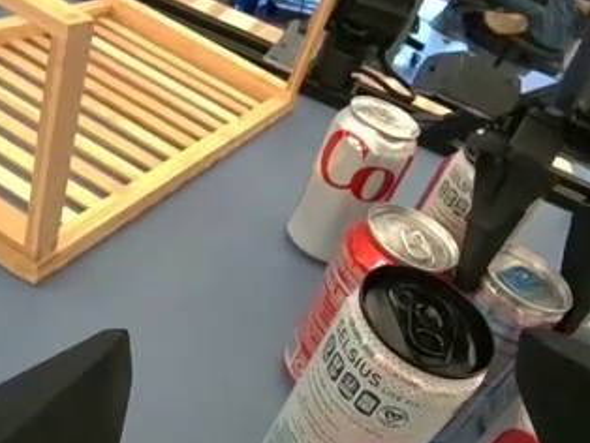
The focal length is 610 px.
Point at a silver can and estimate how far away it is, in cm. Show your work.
Position in the image: (365, 156)
Edges: (320, 260), (388, 103)
Apparent size = √((388 − 320)² + (260 − 103)²) = 171 px
Real size ≈ 12.6 cm
Depth = focal length × real size / apparent size = 610 × 12.6 / 171 = 44.9 cm
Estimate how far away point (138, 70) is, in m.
0.59
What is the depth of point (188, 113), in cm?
55.7
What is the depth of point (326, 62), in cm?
67.4
